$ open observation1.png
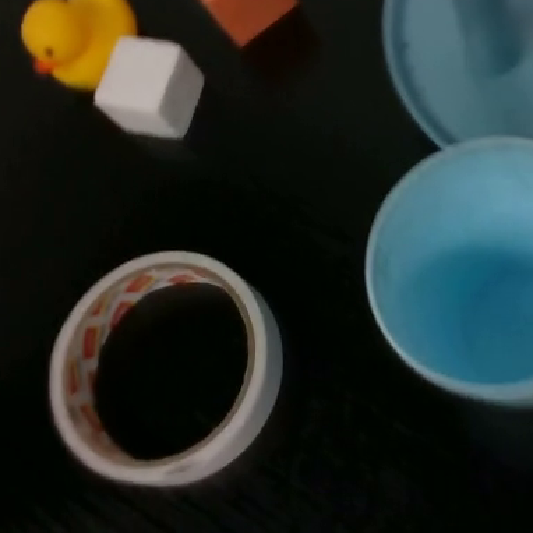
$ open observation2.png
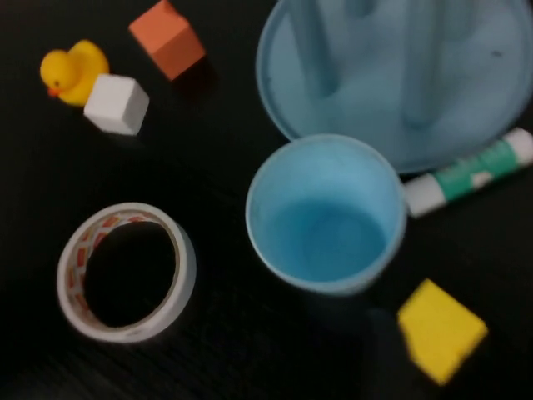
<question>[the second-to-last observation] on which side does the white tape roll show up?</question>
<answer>Left.</answer>
